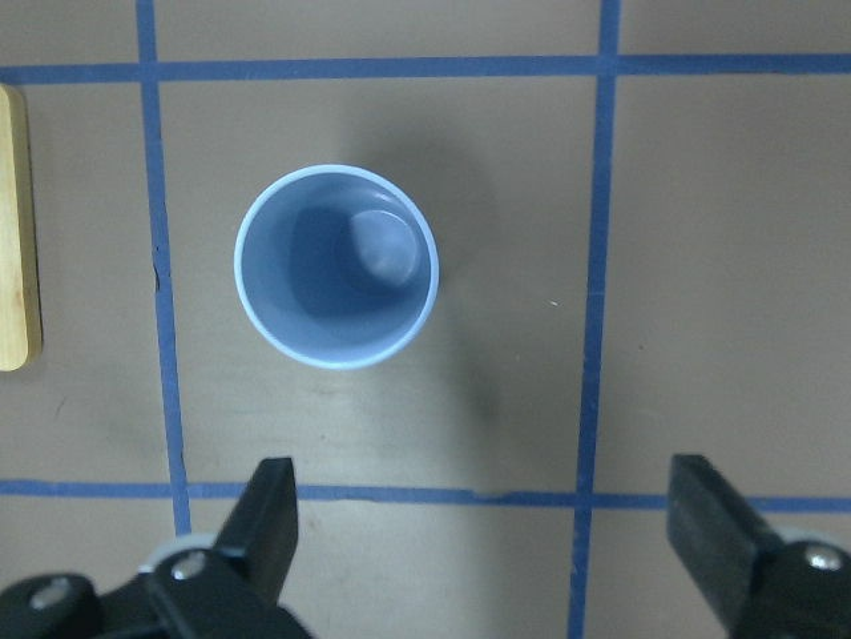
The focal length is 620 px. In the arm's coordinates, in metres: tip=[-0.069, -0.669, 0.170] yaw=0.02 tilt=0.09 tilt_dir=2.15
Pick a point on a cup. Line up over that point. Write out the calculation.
Cup: at (335, 256)
Going straight down, the gripper lands at: (482, 344)
Gap right in the image ~ -0.079 m
Gap up in the image ~ 0.050 m
Image right, in the arm's axes = (cos(yaw), sin(yaw)) = (cos(0.02), sin(0.02)) = (1.000, 0.020)
Image up, in the arm's axes = (-sin(yaw), cos(yaw)) = (-0.020, 1.000)
Move = gap right * image right + gap up * image up = -0.079 * (1.000, 0.020) + 0.050 * (-0.020, 1.000) = (-0.080, 0.048) m
Goal = tip + move = (-0.069, -0.669) + (-0.080, 0.048) = (-0.149, -0.621) m
Length of the move = sqrt((-0.080)**2 + 0.048**2) = 0.093 m
Lined up before the move (within 0.02 m)? 0.093 >= 0.02, so no
